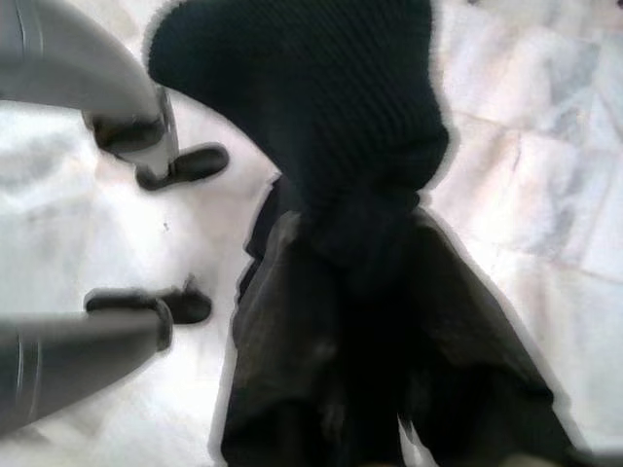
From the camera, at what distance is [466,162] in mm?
825

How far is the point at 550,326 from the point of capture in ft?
2.593

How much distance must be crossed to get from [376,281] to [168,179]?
737mm

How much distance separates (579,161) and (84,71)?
92.1 centimetres

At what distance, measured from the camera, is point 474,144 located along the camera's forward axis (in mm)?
831

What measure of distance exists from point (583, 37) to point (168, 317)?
102.8 cm

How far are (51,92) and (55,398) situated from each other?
0.236 m

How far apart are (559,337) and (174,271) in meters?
0.779

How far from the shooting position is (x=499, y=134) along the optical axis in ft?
2.744

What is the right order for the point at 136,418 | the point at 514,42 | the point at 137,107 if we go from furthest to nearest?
the point at 514,42 → the point at 136,418 → the point at 137,107

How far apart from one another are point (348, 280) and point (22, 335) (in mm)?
300

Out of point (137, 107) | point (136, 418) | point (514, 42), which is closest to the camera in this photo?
point (137, 107)

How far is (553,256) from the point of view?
2.644ft

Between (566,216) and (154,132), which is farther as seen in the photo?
(566,216)

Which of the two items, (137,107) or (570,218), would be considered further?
(570,218)

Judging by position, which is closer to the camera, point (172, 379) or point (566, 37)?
point (172, 379)

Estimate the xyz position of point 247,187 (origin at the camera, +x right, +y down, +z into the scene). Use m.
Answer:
(-0.127, -0.080, 0.779)

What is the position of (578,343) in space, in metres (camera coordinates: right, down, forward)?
(0.545, 0.238, 0.789)

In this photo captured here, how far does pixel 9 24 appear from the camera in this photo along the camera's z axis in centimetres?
25.7

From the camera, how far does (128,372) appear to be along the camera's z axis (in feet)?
1.167

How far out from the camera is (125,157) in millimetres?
468

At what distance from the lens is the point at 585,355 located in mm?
788

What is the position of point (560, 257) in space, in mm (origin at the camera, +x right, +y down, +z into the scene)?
(517, 63, 806)
